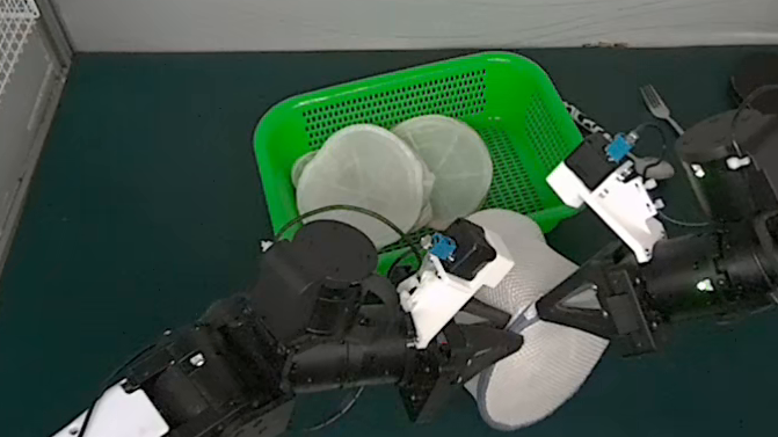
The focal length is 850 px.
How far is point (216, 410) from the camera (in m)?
0.506
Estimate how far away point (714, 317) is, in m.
0.567
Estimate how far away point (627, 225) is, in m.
0.595
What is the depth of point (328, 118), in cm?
107.9
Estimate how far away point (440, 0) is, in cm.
119.4
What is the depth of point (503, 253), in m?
0.599
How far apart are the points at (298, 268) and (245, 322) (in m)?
0.064
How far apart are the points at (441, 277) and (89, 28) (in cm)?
87.2
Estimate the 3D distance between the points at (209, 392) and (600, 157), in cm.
30.3
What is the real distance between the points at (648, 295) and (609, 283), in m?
0.035
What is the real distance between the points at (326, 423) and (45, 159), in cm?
68.1
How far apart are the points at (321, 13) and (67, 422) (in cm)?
81.3
